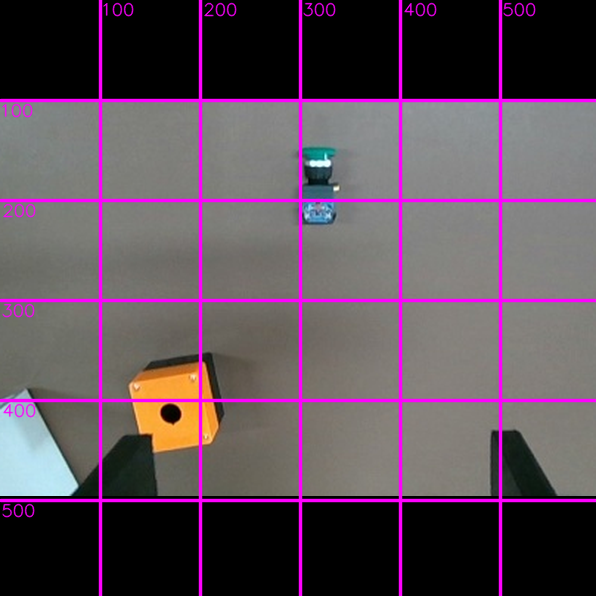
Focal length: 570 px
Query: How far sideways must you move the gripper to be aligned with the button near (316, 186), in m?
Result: 0.030 to the left
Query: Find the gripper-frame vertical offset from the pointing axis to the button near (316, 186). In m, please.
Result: 0.059 up
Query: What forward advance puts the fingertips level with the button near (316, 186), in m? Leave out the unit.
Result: 0.432
